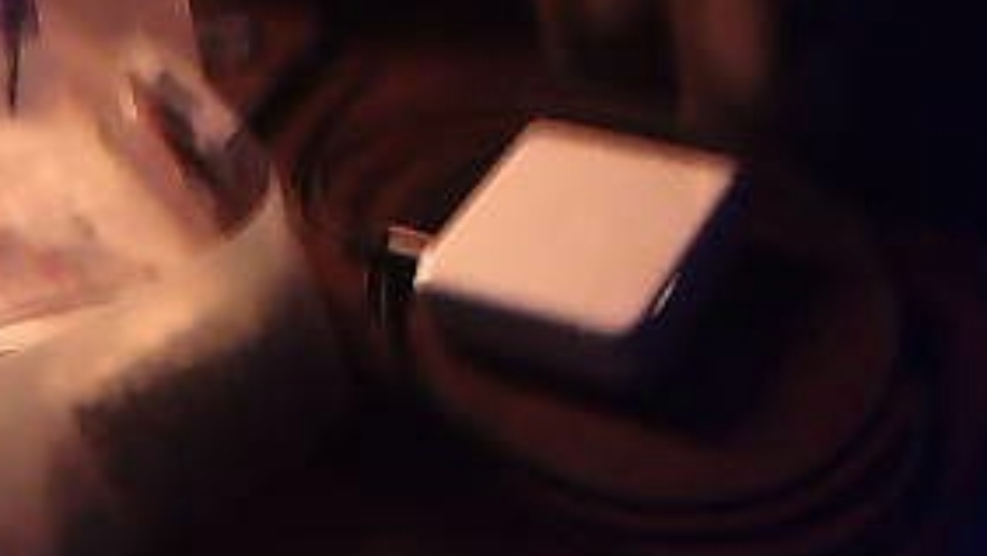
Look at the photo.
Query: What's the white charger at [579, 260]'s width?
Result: approx. 8.5 centimetres
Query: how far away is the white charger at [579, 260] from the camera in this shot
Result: approx. 47.1 centimetres
